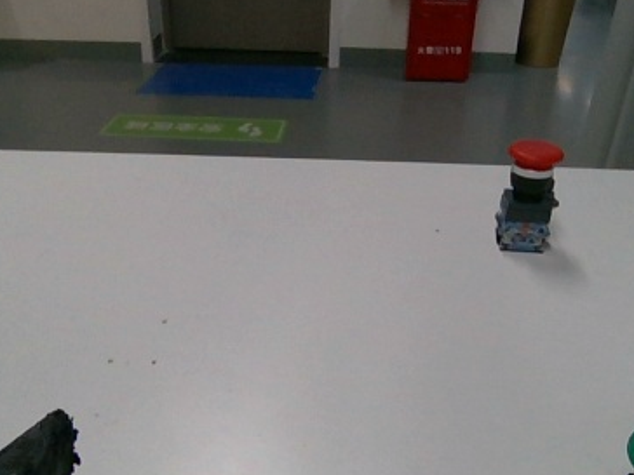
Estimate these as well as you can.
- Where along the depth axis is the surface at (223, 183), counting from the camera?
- Around 60.3 cm.
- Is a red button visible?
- Yep
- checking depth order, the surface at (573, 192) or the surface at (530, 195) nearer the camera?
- The surface at (530, 195) is the nearer one.
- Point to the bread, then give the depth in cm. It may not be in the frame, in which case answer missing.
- missing
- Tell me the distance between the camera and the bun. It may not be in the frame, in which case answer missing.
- missing
